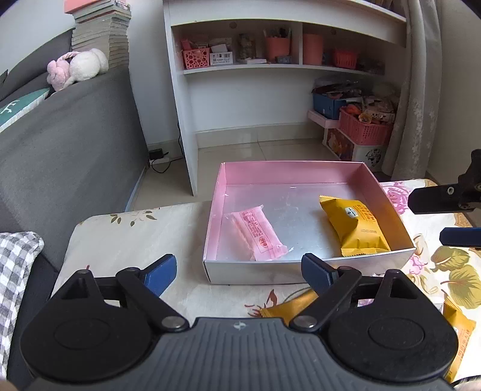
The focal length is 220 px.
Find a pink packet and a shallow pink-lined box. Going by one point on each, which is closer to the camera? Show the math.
Pink packet: pixel (261, 238), depth ≈ 25.9 cm
Shallow pink-lined box: pixel (288, 189), depth ≈ 36.9 cm
Comparison: 25.9 < 36.9
Closer: pink packet
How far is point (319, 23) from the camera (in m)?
0.491
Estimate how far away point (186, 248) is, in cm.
29.0
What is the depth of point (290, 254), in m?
0.272
